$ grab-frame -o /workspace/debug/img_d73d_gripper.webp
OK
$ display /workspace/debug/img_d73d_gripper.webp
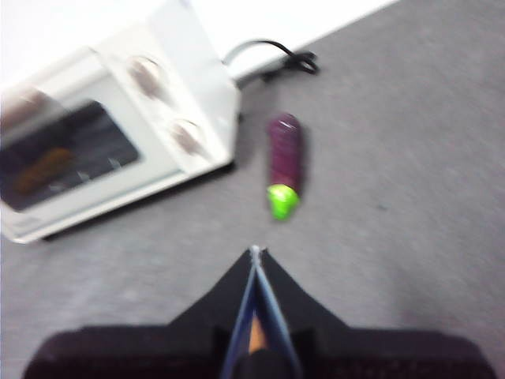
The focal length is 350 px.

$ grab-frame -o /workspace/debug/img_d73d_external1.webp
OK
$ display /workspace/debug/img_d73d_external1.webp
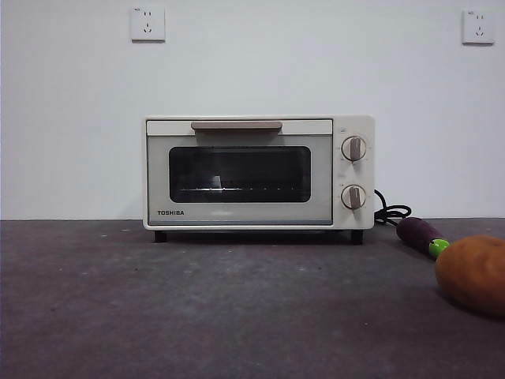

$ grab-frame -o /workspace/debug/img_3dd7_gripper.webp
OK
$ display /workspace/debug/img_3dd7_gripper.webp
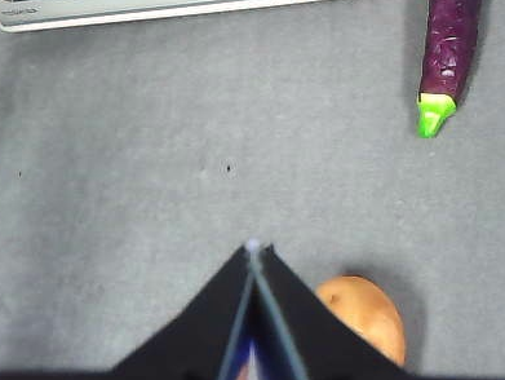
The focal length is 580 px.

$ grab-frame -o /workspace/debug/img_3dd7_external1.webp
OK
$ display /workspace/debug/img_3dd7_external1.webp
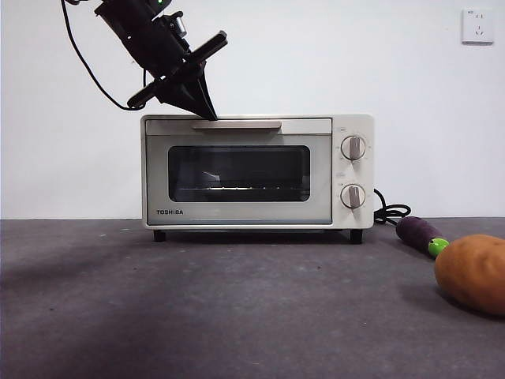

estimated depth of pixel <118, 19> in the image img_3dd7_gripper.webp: 52.9 centimetres
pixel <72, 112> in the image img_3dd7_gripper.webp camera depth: 55.7 centimetres
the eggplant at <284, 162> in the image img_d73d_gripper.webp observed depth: 37.7 centimetres
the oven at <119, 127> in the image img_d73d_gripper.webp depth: 41.5 centimetres
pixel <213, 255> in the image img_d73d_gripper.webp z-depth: 36.1 centimetres
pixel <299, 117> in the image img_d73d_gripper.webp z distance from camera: 50.9 centimetres
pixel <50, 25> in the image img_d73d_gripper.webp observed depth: 71.0 centimetres
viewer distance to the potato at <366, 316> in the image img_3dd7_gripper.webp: 35.8 centimetres
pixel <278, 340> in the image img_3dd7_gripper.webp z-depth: 9.6 centimetres
